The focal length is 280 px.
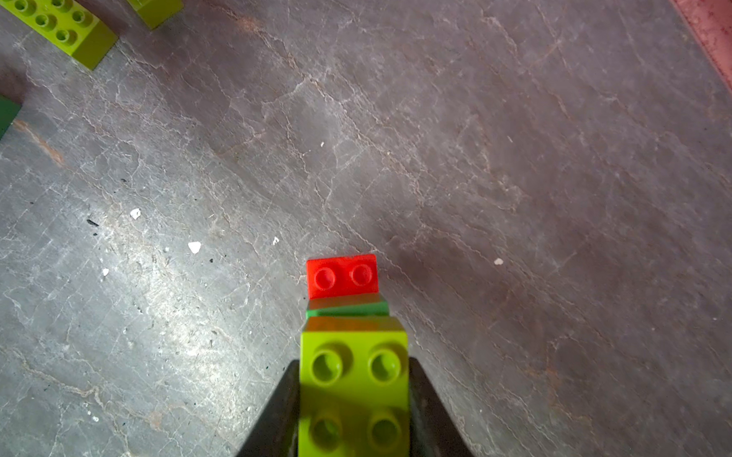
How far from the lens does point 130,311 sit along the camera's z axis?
19.6 cm

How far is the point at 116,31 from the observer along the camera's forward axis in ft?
0.653

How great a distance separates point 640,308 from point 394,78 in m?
0.282

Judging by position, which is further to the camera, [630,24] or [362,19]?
[630,24]

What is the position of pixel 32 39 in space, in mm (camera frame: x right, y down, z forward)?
(-249, -131, 189)

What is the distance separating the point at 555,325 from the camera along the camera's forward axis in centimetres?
25.0

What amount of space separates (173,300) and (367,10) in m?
0.265

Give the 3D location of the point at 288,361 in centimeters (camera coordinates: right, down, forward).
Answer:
(-6.0, 9.3, 21.3)

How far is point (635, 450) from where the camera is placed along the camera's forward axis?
0.844ft

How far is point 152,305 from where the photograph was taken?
0.650 ft

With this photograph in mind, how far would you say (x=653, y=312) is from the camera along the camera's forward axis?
0.265 meters

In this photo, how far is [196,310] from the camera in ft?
0.666

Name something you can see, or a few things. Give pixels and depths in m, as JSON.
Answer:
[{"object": "lime brick", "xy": [353, 399], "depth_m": 0.080}]

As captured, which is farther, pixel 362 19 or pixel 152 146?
pixel 362 19

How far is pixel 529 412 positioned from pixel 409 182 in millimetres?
200

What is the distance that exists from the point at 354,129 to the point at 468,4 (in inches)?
5.82

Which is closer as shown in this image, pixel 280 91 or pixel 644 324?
pixel 280 91

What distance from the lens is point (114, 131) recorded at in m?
0.197
